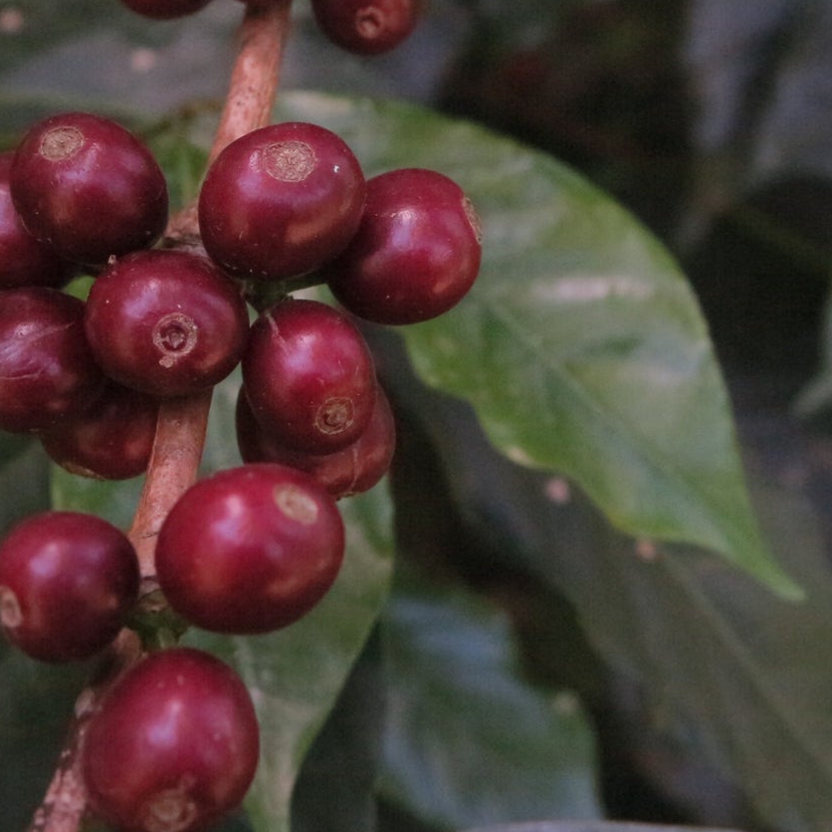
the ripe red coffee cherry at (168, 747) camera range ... 19 centimetres
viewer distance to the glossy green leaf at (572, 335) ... 25 centimetres
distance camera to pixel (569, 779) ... 33 centimetres
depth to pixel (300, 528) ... 19 centimetres
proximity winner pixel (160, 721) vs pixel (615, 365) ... pixel (160, 721)
